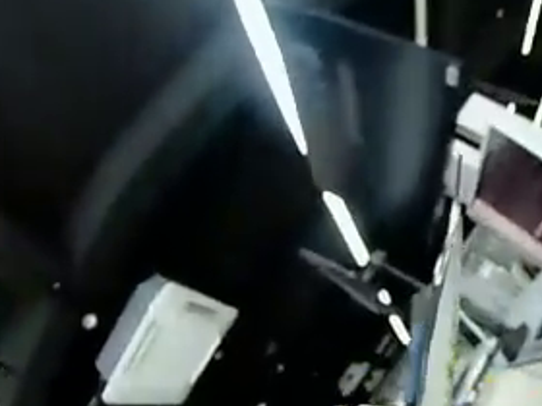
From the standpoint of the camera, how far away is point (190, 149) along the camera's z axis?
241.5cm

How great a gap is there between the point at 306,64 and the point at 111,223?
1864 mm

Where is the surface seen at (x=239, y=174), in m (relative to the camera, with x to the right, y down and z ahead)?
(-0.221, -0.185, 2.765)

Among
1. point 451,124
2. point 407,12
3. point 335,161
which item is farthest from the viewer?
point 407,12

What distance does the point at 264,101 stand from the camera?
258.2 centimetres

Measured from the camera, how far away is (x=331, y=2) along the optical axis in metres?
2.506

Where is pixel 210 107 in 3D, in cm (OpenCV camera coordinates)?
(-38.2, -54.5, 235.0)

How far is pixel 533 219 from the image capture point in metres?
0.634

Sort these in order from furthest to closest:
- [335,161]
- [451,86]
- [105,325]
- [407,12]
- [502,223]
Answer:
[407,12], [105,325], [335,161], [502,223], [451,86]

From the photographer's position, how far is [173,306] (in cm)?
247.4

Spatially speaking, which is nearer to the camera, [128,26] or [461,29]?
[128,26]

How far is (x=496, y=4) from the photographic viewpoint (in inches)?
141.73

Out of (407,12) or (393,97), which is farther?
(407,12)

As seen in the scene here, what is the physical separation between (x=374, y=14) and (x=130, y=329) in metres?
2.697

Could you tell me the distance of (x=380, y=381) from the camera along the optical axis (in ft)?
15.817

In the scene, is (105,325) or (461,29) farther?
(461,29)

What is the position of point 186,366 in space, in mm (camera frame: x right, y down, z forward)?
(-677, 1116, 2771)

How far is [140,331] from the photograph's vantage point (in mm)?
2340

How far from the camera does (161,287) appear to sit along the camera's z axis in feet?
7.853

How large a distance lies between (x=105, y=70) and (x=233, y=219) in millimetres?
1442

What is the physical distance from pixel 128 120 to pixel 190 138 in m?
0.435

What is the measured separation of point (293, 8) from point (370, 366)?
16.535 ft

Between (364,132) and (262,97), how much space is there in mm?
1884
